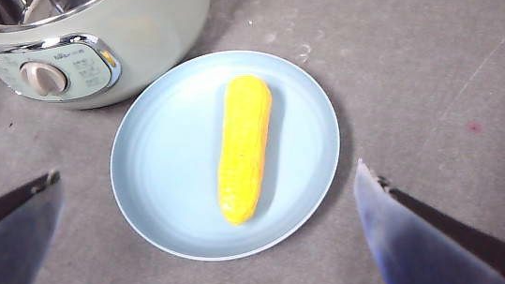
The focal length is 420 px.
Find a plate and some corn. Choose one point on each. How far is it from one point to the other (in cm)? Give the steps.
Plate: pixel (169, 159), depth: about 38.8 cm
Corn: pixel (245, 147), depth: about 33.7 cm
Offset across the image: about 6.8 cm
Depth offset = 38.8 - 33.7 = 5.1 cm
Straight-line distance = sqrt(offset across the image^2 + depth offset^2) = sqrt(6.8^2 + 5.1^2) = 8.5 cm
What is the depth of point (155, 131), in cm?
40.9
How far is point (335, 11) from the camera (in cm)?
44.8
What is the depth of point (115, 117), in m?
0.44
